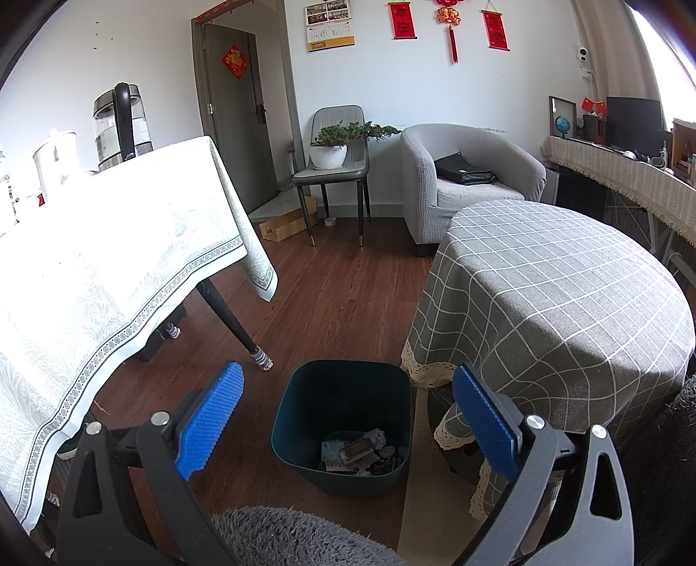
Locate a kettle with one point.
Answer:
(122, 126)

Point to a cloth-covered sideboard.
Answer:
[622, 174]

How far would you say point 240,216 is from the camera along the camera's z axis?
1.833ft

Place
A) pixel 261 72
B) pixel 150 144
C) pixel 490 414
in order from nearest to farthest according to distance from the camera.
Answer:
pixel 490 414
pixel 150 144
pixel 261 72

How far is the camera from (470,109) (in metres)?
1.292

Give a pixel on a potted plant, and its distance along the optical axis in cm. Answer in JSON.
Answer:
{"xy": [335, 148], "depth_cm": 133.9}

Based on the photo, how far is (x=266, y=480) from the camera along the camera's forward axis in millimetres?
529

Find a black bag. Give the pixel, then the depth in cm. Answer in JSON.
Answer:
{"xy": [465, 170], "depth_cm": 122.7}

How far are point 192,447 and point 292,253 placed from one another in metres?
1.533

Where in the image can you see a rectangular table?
(108, 261)

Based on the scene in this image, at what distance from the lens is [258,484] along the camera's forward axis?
52.0 cm

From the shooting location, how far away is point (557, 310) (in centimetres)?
20.3

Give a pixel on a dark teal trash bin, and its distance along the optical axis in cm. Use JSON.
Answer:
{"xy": [343, 418], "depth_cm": 60.9}

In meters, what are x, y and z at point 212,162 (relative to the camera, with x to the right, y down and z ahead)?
(-0.277, -0.261, 0.462)

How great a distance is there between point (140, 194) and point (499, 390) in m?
0.566

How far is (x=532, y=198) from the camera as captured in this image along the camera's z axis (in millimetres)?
1025

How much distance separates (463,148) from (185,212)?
1.559 m

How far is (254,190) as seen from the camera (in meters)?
2.480

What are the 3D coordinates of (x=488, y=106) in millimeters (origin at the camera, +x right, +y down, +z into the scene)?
(918, -1168, 1245)

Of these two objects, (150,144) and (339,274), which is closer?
(150,144)

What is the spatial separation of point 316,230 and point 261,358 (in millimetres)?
1158

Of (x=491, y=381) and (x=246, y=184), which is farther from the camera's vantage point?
(x=246, y=184)

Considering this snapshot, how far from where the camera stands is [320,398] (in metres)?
0.554
